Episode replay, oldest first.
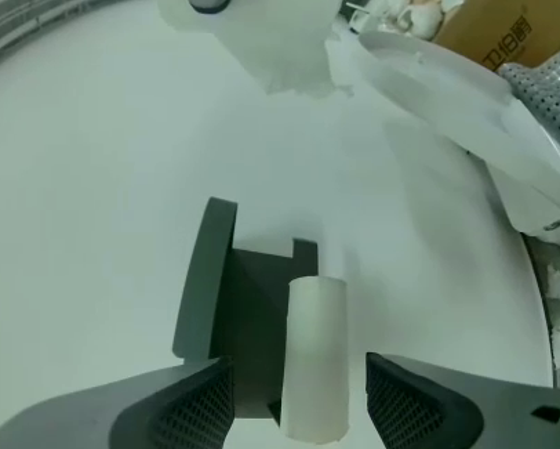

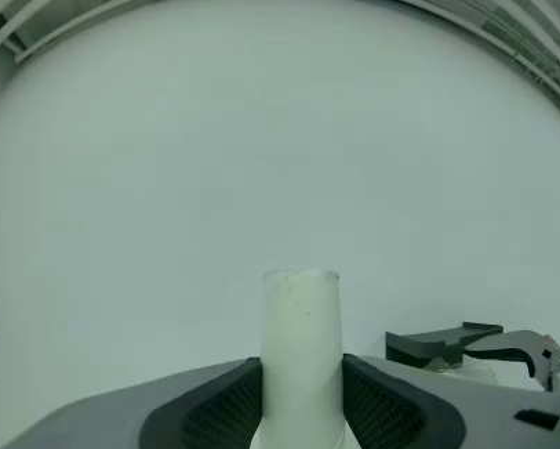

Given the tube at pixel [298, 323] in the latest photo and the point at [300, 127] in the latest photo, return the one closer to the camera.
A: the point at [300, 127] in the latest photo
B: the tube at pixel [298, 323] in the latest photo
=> B: the tube at pixel [298, 323] in the latest photo
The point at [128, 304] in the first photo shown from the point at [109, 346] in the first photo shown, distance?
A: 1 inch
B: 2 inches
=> B: 2 inches
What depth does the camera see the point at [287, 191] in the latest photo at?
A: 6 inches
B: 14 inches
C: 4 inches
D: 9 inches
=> B: 14 inches
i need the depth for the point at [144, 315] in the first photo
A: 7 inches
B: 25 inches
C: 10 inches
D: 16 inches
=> A: 7 inches
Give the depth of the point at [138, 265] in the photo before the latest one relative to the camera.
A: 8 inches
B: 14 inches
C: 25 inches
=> A: 8 inches
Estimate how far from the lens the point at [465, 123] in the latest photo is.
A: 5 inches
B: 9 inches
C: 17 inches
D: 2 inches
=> C: 17 inches
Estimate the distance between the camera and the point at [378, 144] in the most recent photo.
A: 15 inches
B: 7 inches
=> A: 15 inches
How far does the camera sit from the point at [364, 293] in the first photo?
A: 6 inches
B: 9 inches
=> B: 9 inches
